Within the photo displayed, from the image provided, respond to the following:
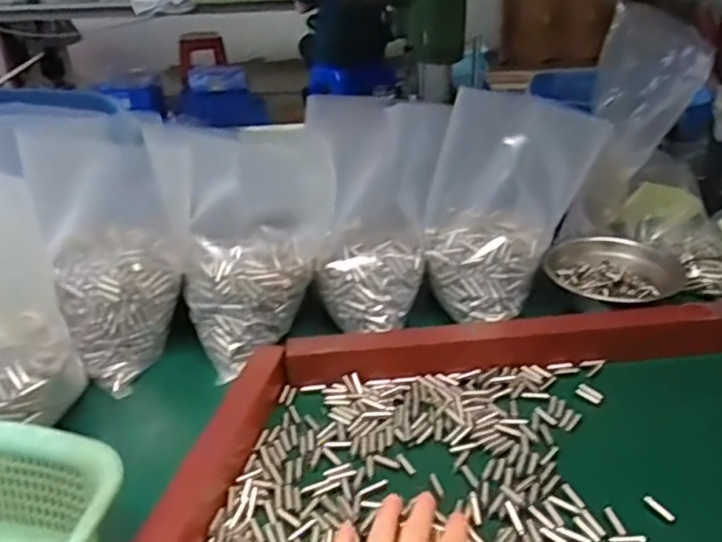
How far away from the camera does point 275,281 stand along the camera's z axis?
1.834 feet

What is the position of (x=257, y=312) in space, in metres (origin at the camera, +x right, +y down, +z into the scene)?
(-0.094, 0.037, 0.566)

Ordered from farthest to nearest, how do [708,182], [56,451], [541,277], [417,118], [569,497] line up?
[708,182]
[541,277]
[417,118]
[569,497]
[56,451]

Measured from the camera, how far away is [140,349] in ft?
1.85

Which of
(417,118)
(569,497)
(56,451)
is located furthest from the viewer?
(417,118)

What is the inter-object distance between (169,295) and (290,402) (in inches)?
6.08

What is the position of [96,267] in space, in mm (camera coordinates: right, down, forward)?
(-231, -3, 544)

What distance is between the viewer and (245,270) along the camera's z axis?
569 millimetres

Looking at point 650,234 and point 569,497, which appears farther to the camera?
point 650,234

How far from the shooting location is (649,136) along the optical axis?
0.60 m

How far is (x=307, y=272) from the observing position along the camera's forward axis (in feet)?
1.90

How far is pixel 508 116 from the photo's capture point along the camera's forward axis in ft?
1.86

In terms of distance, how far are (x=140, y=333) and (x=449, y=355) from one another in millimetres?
277

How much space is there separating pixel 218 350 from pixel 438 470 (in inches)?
9.09

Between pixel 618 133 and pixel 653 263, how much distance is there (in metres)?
0.13

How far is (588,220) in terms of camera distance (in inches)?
26.44

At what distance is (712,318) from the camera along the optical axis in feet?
1.86

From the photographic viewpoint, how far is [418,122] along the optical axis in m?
0.55

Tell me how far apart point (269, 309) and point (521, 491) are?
264mm

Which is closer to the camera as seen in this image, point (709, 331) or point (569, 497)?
point (569, 497)

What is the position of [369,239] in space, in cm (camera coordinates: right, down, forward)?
(0.8, -3.1, 60.7)

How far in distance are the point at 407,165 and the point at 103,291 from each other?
11.32 inches

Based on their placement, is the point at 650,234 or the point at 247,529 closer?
the point at 247,529
